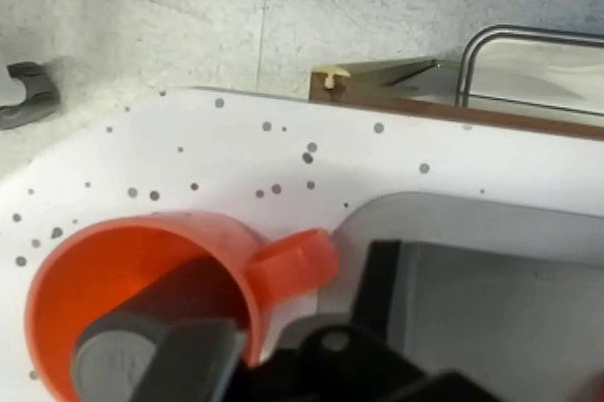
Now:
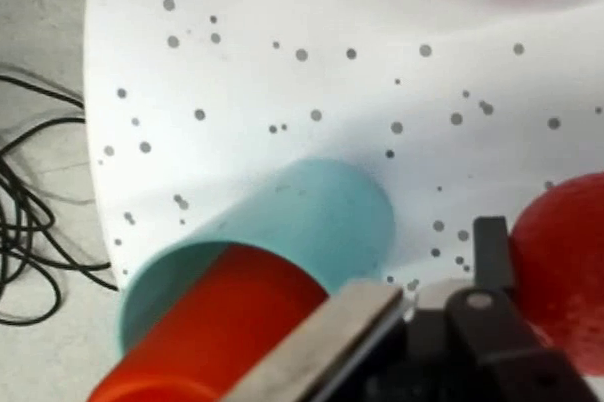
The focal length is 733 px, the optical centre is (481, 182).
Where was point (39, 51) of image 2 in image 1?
out of view
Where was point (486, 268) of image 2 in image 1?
on the gripper
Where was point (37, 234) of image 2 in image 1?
out of view
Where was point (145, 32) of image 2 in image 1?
out of view
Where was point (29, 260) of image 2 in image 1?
out of view
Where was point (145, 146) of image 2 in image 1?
out of view
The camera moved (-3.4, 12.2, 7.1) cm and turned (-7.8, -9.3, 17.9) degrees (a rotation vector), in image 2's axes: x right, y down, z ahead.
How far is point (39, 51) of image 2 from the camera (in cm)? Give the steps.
In image 1: out of view, so can't triangulate
Depth: about 81.7 cm
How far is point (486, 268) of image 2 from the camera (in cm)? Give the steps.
In image 1: it moves with the camera, so can't triangulate
Depth: about 14.1 cm
